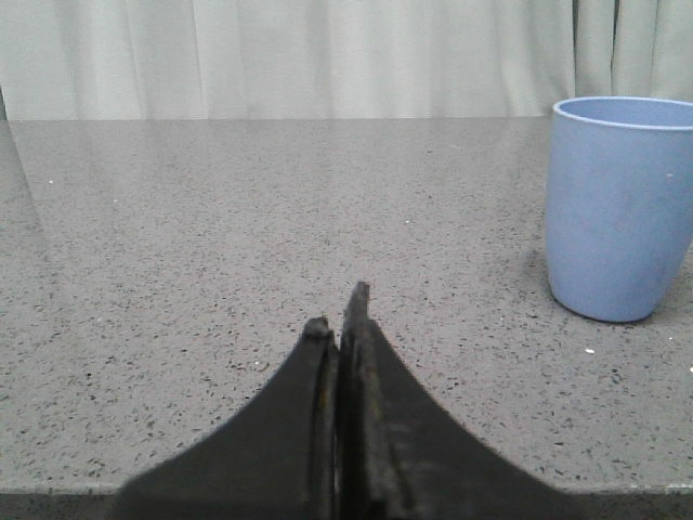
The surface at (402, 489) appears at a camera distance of 6.1 centimeters.
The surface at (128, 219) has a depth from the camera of 42.4 centimeters.
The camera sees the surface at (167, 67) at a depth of 73.9 centimeters.
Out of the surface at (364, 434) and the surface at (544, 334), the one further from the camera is the surface at (544, 334).
